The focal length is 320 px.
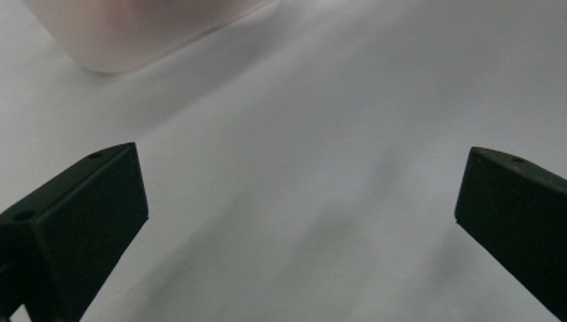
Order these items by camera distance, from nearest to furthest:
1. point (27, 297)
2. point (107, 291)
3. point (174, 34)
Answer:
point (27, 297)
point (107, 291)
point (174, 34)

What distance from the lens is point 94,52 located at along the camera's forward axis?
14.5 cm

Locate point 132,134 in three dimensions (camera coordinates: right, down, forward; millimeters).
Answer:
(-69, -12, 145)

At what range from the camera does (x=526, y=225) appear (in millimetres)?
64

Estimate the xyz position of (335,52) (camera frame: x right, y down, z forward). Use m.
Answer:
(0.028, -0.058, 0.170)

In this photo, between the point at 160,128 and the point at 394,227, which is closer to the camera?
the point at 394,227

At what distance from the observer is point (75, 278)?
6.3cm

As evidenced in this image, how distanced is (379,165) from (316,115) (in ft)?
0.121

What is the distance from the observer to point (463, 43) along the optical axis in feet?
0.566

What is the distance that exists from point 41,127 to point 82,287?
0.118 m

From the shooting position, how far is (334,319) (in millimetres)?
107

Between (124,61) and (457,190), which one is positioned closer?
(457,190)

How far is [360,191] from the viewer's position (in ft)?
0.429

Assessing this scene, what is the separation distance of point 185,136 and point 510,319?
14.2cm

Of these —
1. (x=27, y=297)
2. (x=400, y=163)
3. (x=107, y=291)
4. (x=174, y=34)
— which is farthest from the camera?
(x=174, y=34)

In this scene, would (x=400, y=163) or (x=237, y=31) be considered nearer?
(x=400, y=163)

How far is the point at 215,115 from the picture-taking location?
15.0 centimetres

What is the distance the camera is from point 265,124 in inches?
5.80

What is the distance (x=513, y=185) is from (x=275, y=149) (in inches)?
3.60

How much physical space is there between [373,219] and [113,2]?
13.7cm

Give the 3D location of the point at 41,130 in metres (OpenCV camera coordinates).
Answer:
(-0.113, -0.014, 0.147)

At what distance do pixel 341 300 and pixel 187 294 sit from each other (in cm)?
5.4

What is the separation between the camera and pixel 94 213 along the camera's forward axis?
0.223 ft
